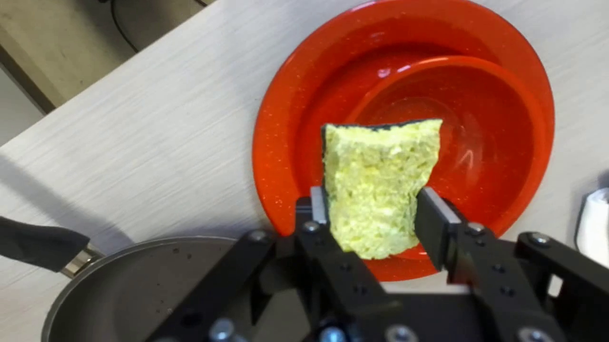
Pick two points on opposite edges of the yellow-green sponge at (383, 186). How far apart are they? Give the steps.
Physical size ≈ 6.4 cm
Edge pixels: (381, 126), (387, 257)
Size in the image = √((387 − 381)² + (257 − 126)²) = 131 px
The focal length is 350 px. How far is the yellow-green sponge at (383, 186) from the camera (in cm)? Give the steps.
Depth = focal length × physical size ÷ size in the image = 350 × 6.4 ÷ 131 = 17.1 cm
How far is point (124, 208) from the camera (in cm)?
33.4
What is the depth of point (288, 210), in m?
0.313
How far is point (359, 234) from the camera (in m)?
0.163
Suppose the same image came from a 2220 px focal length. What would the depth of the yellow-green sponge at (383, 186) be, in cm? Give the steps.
Depth = focal length × physical size ÷ size in the image = 2220 × 6.4 ÷ 131 = 108.5 cm
